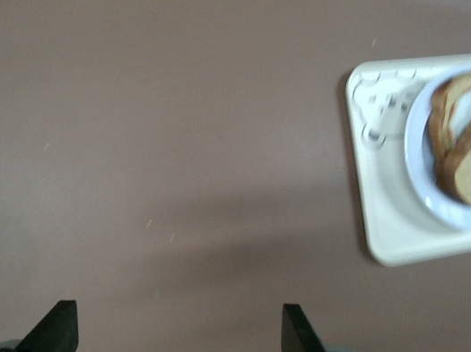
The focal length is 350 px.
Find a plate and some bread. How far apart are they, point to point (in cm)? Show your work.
Plate: pixel (466, 218), depth ≈ 47.0 cm
Bread: pixel (460, 98), depth ≈ 43.6 cm
Offset in the image plane ≈ 15.8 cm
Depth offset = 47.0 − 43.6 = 3.4 cm
Total distance = √(offset in the image plane² + depth offset²) = √(15.8² + 3.4²) = 16.2 cm
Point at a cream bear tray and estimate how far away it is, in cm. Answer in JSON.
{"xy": [404, 234], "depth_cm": 47.1}
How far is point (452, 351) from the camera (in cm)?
47.8
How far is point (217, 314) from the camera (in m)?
0.43
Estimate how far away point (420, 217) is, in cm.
47.8
